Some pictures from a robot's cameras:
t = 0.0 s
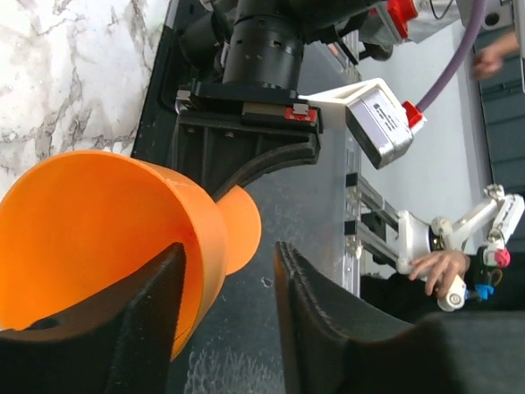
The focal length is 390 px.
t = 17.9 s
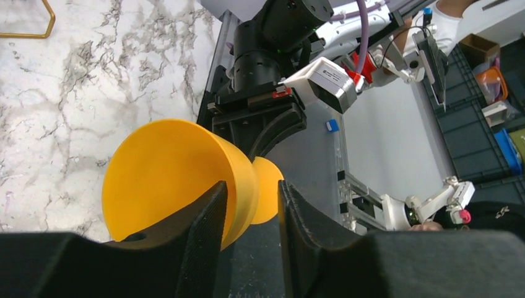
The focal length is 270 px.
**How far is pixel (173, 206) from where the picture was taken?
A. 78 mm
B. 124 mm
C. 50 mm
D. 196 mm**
D. 196 mm

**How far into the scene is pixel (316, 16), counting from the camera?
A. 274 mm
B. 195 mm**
A. 274 mm

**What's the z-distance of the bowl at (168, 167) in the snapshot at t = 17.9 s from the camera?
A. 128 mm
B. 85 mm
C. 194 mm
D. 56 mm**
C. 194 mm

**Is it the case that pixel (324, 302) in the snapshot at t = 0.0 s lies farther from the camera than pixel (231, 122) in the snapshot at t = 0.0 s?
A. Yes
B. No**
B. No

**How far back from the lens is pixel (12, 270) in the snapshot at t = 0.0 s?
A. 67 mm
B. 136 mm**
B. 136 mm

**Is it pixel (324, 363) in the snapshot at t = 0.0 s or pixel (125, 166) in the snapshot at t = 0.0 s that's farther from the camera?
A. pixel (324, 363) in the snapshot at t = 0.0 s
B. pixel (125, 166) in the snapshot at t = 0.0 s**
B. pixel (125, 166) in the snapshot at t = 0.0 s

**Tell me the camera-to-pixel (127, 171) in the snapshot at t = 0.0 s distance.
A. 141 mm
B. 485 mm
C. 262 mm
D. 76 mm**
A. 141 mm

